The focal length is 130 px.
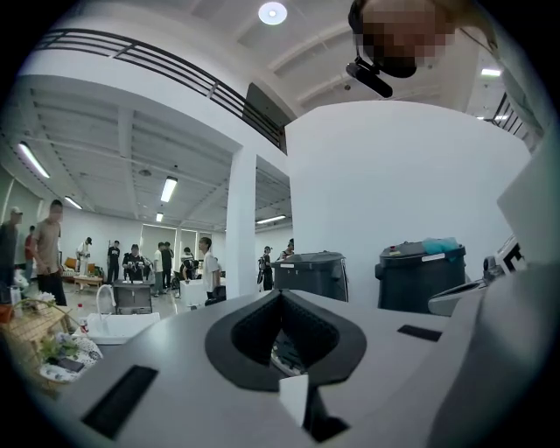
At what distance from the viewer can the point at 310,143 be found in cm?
201.7

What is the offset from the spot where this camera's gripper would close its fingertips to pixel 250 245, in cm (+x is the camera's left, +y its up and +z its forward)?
(29.4, -14.3, 117.5)

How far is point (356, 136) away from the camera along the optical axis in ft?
5.080

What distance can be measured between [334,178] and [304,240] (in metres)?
0.957

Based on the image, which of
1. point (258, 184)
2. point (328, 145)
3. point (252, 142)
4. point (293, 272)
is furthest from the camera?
point (258, 184)

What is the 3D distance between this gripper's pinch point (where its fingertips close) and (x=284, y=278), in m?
0.974

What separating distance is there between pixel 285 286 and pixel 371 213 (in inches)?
50.28

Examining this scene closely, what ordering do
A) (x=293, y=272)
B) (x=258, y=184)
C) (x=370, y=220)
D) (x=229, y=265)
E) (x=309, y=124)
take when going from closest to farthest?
(x=293, y=272) < (x=229, y=265) < (x=370, y=220) < (x=309, y=124) < (x=258, y=184)

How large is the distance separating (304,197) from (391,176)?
47.79 inches

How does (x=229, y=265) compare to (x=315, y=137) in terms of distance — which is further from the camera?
(x=315, y=137)

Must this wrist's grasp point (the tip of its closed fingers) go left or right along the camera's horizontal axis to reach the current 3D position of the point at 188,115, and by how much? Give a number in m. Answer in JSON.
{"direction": "left", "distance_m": 0.886}

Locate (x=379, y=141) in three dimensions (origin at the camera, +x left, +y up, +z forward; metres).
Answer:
(-1.344, 1.141, 1.357)

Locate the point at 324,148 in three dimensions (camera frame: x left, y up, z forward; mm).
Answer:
(-699, 1217, 1849)

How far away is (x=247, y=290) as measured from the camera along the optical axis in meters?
1.146

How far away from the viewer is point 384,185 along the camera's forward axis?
1311mm

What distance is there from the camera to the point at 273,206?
13.312 ft

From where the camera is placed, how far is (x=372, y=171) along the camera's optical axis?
140.8 cm

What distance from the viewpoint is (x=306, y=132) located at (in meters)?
2.094

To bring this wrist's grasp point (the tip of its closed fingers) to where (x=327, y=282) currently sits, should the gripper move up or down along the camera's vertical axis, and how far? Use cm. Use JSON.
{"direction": "down", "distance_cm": 34.2}

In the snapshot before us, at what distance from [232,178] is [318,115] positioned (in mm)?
2030

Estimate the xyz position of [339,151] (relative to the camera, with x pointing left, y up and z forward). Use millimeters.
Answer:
(-868, 1082, 1695)

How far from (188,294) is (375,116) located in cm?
532.8

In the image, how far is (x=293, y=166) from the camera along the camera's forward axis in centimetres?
216.1

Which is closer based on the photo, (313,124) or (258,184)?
(313,124)

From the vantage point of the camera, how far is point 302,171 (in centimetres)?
204.2

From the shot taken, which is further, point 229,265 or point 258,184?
point 258,184

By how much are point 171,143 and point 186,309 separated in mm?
3464
